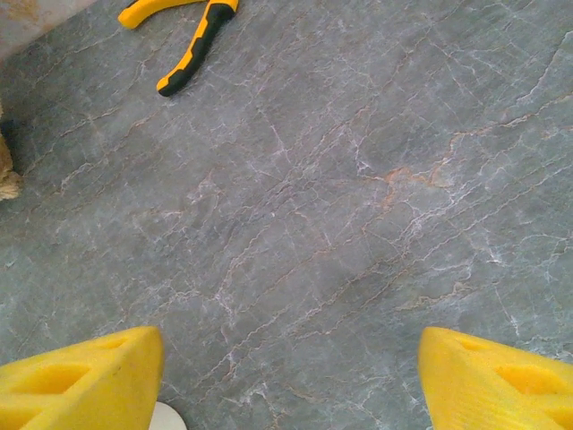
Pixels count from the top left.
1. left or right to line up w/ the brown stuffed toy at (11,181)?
left
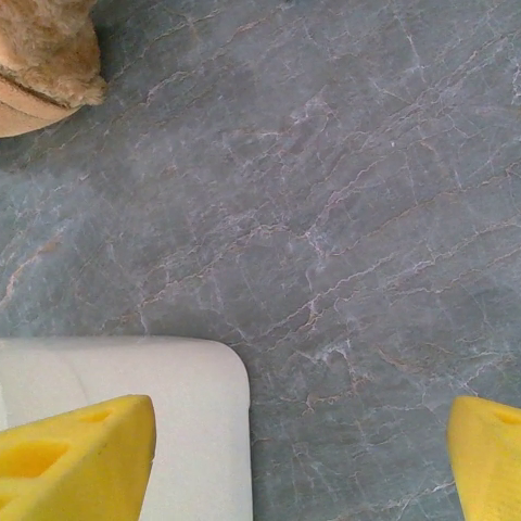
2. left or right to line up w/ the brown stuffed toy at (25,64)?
left
